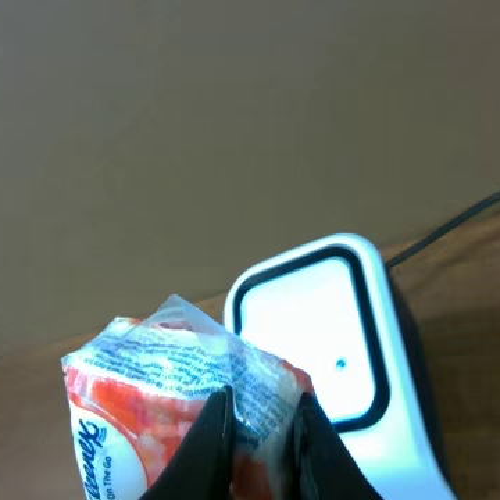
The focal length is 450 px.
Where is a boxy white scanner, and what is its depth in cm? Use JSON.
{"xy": [317, 310], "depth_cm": 21.5}
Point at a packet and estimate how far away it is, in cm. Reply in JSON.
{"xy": [147, 372], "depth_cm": 10.7}
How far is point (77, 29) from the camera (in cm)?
26.5
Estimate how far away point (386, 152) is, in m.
0.288
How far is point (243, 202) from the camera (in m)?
0.339
